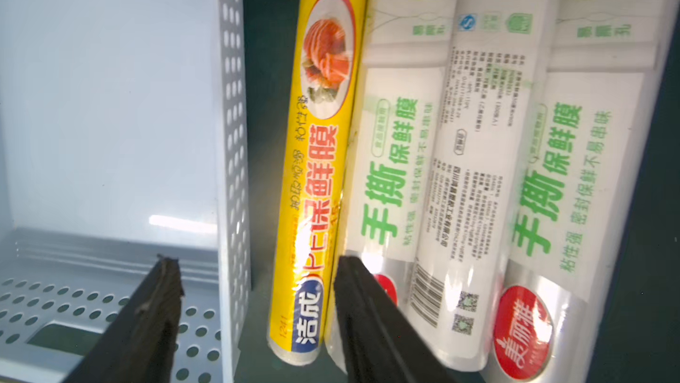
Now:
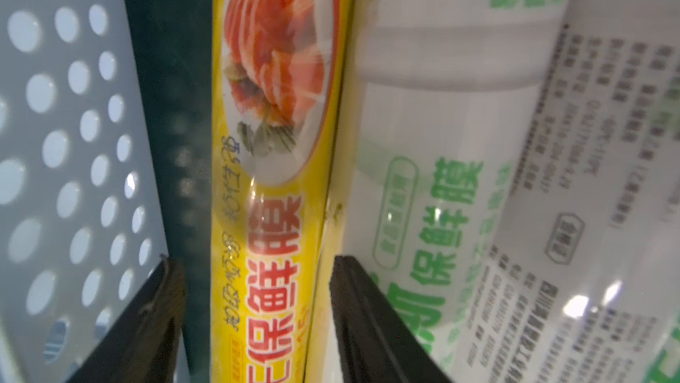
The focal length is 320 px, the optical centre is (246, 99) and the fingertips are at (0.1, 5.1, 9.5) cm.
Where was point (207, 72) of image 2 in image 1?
[290, 67]
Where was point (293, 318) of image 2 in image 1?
[330, 203]
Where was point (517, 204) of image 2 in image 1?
[442, 131]
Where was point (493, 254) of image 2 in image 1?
[431, 156]
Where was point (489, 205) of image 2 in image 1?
[422, 122]
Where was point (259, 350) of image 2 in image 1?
[310, 222]
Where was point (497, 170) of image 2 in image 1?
[424, 104]
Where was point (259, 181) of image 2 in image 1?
[316, 117]
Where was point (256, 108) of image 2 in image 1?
[317, 79]
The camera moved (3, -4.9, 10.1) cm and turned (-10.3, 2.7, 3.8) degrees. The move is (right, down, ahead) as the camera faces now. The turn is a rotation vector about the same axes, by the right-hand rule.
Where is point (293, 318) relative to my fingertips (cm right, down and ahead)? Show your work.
In image 1: (330, 203)
Lens distortion: small
Corrected for the turn = (330, 203) rotated by (10.3, -2.7, -3.8) degrees = (316, 137)
Shift in y = 137 - 318 = -181 px
Pixels from centre = 137 - 99 = 38 px
Depth = (focal length × move down - pixels from centre × move ahead) / shift = (320 × (-4.9) - 38 × 10.1) / (-181) = (-1568 - 383.8) / (-181) = -1951.8 / (-181) = 10.8 cm
Right of the camera ≈ 1.6 cm
Down from the camera ≈ 6.9 cm
From the fingertips = (right, down, depth) - fingertips = (1.6, 6.9, 10.8) - (0.1, 5.1, 9.5) = (1.5, 1.8, 1.3) cm
Between the fingers? no
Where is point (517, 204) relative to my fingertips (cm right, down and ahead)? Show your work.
In image 1: (442, 131)
Lens distortion: small
Corrected for the turn = (442, 131) rotated by (10.3, -2.7, -3.8) degrees = (422, 61)
Shift in y = 61 - 204 = -143 px
Pixels from centre = 61 - 99 = -38 px
Depth = (focal length × move down - pixels from centre × move ahead) / shift = (320 × (-4.9) - (-38) × 10.1) / (-143) = (-1568 - (-383.8)) / (-143) = -1184.2 / (-143) = 8.3 cm
Right of the camera = (x - centre x) × depth / focal length = (517 - 246) × 8.3 / 320 = 7.0 cm
Down from the camera = (y - centre y) × depth / focal length = (204 - 99) × 8.3 / 320 = 2.7 cm
From the fingertips = (right, down, depth) - fingertips = (7.0, 2.7, 8.3) - (0.1, 5.1, 9.5) = (6.9, -2.4, -1.2) cm
Between the fingers? no
